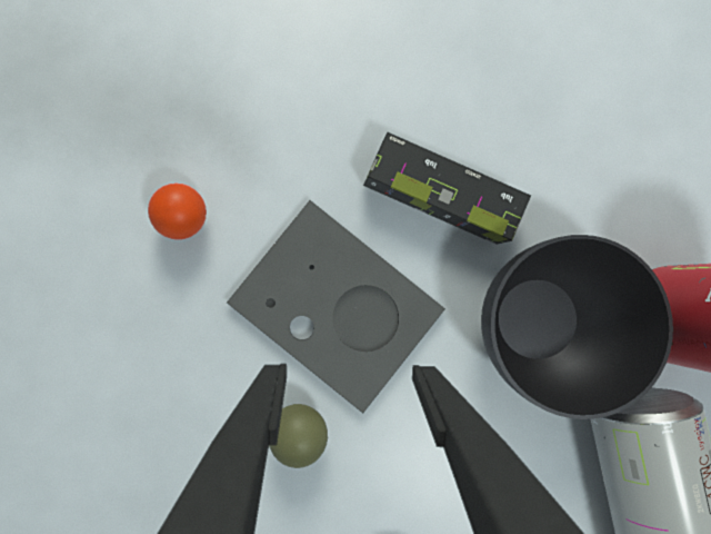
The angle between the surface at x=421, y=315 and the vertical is 90°.
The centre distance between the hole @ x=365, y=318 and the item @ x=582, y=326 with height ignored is 131 mm.
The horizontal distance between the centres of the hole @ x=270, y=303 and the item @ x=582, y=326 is 202 mm.
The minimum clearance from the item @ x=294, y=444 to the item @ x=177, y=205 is 140 mm.
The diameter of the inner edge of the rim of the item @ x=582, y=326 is 111 mm.
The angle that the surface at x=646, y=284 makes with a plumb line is 4°.
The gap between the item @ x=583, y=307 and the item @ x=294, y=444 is 121 mm.
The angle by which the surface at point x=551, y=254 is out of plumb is 27°.
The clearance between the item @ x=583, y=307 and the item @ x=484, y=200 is 11 mm.
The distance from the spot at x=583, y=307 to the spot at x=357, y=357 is 174 mm.
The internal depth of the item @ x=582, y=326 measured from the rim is 58 mm.
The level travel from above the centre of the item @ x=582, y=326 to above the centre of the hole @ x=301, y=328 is 179 mm.
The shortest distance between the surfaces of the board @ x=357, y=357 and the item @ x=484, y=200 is 35 mm.
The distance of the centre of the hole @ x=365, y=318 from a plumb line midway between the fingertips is 27 mm.
